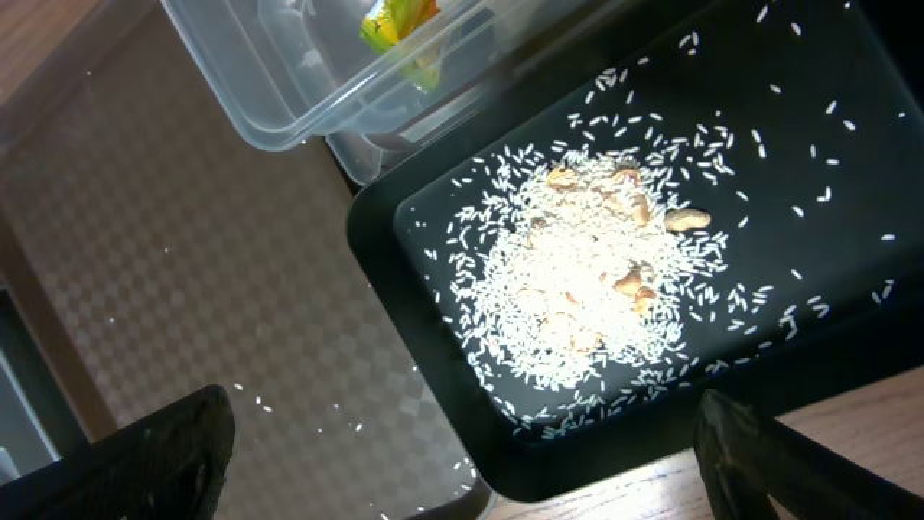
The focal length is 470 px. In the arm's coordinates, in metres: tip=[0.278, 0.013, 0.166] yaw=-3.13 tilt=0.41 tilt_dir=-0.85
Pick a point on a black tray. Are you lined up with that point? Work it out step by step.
Black tray: pixel (829, 64)
Going straight down, the gripper lands at: (543, 285)
Error right in the picture: about 0.126 m
Error up in the picture: about 0.110 m
Picture right, in the arm's axes = (cos(yaw), sin(yaw)) = (cos(-3.13), sin(-3.13)) = (-1.000, -0.012)
Picture up, in the arm's axes = (-sin(yaw), cos(yaw)) = (0.012, -1.000)
Move = error right * picture right + error up * picture up = 0.126 * (-1.000, -0.012) + 0.110 * (0.012, -1.000) = (-0.125, -0.112) m
New position = tip + move = (0.278, 0.013) + (-0.125, -0.112) = (0.153, -0.099) m
Length of the move = sqrt((-0.125)^2 + (-0.112)^2) = 0.168 m
Lined up (within 0.02 m)? 0.168 >= 0.02, so no
